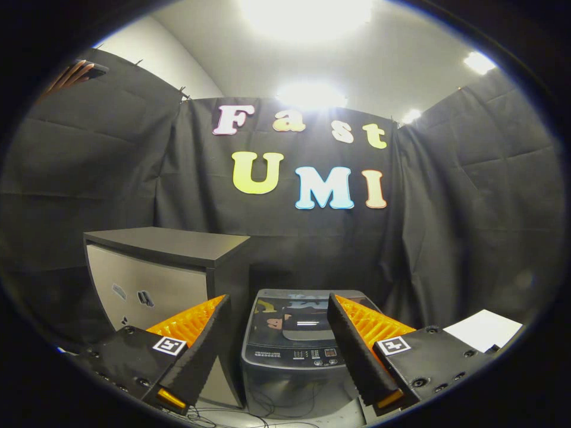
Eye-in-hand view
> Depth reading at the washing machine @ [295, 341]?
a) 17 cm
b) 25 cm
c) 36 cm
c
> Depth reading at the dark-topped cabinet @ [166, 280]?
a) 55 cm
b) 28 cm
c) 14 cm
b
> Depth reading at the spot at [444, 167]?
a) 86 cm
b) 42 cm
a
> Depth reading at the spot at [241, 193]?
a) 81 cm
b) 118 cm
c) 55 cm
b
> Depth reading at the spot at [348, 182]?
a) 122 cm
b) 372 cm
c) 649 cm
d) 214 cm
a
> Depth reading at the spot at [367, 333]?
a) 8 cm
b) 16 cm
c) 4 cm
a
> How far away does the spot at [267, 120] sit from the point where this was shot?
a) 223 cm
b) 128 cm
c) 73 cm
b
